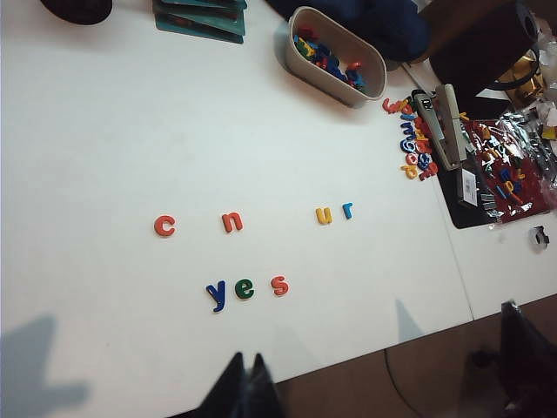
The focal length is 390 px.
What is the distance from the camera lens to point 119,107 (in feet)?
1.573

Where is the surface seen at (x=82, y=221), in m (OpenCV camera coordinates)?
(-0.216, 0.012, 0.421)

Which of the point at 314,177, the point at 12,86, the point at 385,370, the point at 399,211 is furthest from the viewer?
the point at 385,370

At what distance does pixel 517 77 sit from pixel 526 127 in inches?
4.72

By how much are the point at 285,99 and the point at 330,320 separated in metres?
0.336

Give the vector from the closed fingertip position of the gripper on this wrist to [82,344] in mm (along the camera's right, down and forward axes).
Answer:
(-190, 93, 293)

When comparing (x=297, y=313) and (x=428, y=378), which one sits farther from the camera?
(x=428, y=378)

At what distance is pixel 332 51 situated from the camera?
0.692m

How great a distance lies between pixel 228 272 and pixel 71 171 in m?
0.207

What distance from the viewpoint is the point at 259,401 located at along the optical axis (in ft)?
0.263

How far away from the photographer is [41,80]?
0.444 m

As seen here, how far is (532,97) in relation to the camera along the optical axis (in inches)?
38.49

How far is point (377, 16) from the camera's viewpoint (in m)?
0.644

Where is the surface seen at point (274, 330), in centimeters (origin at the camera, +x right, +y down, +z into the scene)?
(-1.4, 14.9, 49.1)

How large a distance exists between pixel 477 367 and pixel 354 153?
4.944 feet

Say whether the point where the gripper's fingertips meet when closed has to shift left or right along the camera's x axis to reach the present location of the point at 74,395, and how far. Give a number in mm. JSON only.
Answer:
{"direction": "left", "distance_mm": 189}

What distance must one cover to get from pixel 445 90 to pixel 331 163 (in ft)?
0.938

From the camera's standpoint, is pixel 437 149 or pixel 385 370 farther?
pixel 385 370

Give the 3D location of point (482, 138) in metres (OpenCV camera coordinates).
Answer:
(0.419, -0.152, 0.847)

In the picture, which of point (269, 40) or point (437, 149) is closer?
point (269, 40)

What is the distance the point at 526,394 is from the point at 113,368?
16.25 inches

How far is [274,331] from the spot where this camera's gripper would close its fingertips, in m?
0.411

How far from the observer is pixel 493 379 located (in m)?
1.758

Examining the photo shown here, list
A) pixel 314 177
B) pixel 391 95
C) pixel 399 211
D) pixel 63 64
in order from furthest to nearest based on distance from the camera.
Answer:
pixel 391 95
pixel 399 211
pixel 314 177
pixel 63 64

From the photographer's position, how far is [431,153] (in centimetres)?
75.8

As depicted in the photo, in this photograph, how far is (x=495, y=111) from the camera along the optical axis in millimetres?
919

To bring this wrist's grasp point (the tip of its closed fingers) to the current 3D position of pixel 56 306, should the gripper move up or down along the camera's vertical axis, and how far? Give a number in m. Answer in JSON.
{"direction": "down", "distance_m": 0.056}
